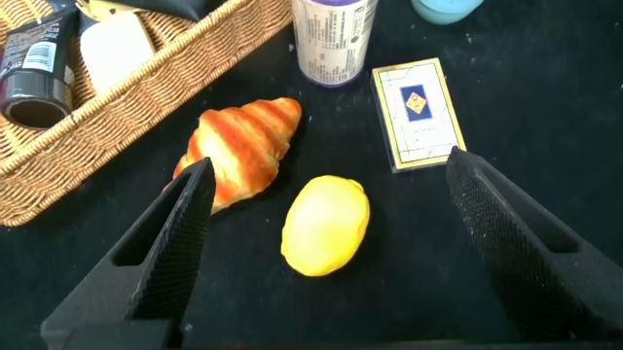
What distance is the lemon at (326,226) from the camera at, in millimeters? 219 millimeters
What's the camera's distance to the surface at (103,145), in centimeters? 28.2 centimeters
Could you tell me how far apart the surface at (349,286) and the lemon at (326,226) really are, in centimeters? 7.2 centimeters
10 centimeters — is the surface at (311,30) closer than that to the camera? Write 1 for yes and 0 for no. 0
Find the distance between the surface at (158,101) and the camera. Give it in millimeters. 283 millimeters
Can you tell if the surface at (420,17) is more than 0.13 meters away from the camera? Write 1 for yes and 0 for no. 1
